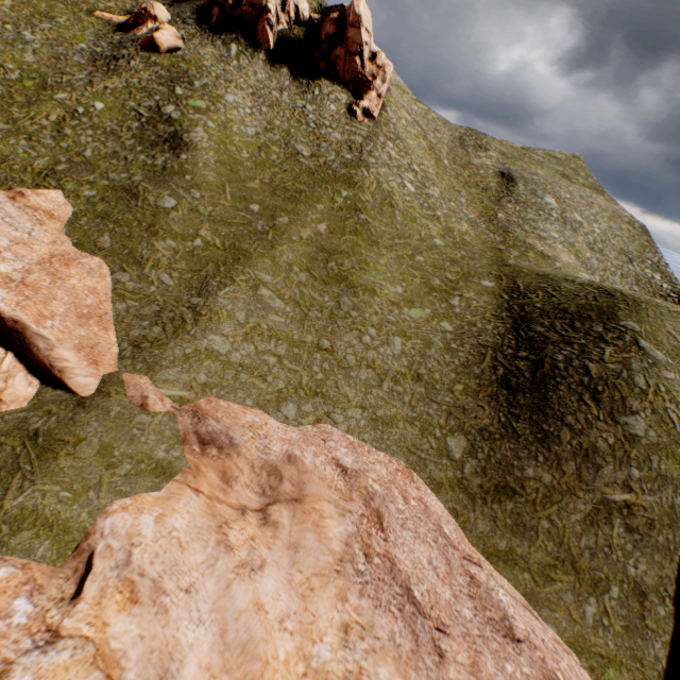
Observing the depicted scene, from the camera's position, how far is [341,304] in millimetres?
24406

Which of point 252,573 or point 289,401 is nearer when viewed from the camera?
point 252,573

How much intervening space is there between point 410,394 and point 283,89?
126 ft

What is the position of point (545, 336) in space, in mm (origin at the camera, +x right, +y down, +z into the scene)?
(14522, -263, 24016)

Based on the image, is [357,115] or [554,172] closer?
[357,115]

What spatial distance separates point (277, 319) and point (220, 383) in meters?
5.78

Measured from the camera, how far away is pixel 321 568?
14.1 metres

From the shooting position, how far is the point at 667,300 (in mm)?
43969

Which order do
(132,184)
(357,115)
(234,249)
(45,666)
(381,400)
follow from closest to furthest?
(45,666), (381,400), (234,249), (132,184), (357,115)

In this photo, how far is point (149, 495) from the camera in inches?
585

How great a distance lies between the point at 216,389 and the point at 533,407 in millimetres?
19159

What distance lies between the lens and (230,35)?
1503 inches

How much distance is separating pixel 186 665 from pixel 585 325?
1115 inches

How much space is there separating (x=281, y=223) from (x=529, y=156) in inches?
2297

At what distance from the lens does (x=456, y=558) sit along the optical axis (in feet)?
53.3

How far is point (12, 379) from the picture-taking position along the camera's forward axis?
16.5 meters

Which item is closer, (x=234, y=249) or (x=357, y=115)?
(x=234, y=249)

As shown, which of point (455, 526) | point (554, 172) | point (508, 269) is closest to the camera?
point (455, 526)

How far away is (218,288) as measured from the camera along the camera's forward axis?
22.5 m

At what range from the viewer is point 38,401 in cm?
1633

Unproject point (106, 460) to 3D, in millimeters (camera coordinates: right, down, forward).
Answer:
(-10375, 5365, 15125)

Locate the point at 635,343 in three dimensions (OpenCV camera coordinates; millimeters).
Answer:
(19568, 246, 22484)

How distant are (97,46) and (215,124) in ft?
62.0
